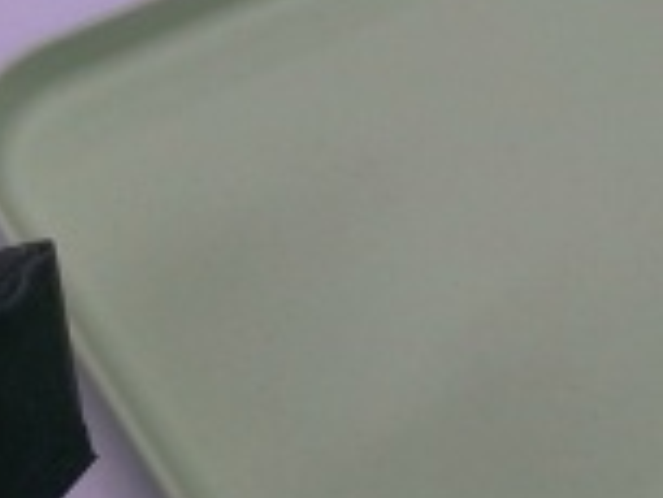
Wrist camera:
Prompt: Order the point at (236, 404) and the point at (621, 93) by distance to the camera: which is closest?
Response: point at (236, 404)

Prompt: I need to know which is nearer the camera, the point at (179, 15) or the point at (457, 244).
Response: point at (457, 244)

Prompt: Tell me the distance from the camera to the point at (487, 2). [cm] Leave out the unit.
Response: 27.8

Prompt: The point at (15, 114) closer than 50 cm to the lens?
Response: Yes

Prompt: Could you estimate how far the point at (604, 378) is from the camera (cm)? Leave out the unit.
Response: 20.6

